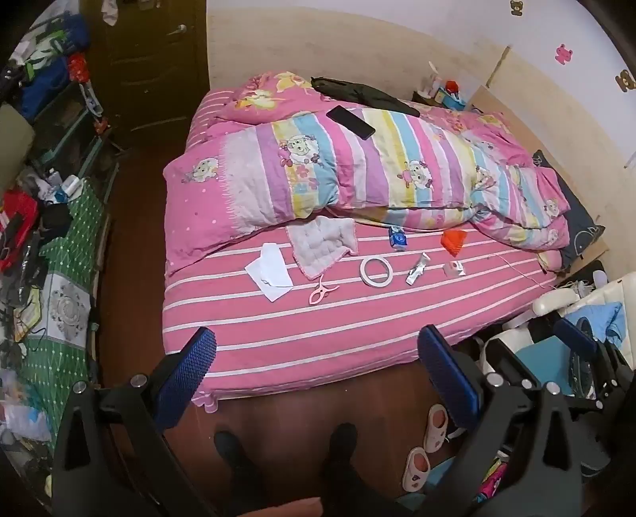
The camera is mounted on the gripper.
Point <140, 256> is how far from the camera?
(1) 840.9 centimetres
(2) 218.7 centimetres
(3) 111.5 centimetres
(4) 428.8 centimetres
(3)
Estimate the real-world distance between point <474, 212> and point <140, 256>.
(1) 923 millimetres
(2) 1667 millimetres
(2)
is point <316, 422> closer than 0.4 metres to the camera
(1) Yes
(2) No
(2)
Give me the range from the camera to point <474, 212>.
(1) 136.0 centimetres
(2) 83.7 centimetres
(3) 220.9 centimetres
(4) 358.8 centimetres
(2)
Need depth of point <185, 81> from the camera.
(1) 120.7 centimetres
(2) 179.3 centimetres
(1)
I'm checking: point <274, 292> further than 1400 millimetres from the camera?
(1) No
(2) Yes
(1)
